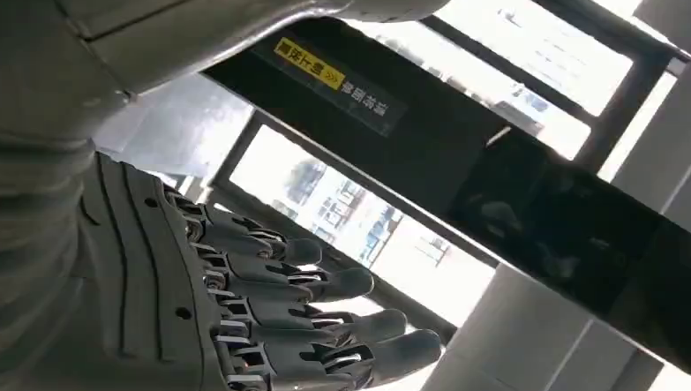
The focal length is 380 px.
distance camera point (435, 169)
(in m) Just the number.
0.482
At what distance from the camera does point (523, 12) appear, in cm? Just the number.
252.2
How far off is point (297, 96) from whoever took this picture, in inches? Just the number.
19.3
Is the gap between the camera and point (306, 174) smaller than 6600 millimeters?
yes
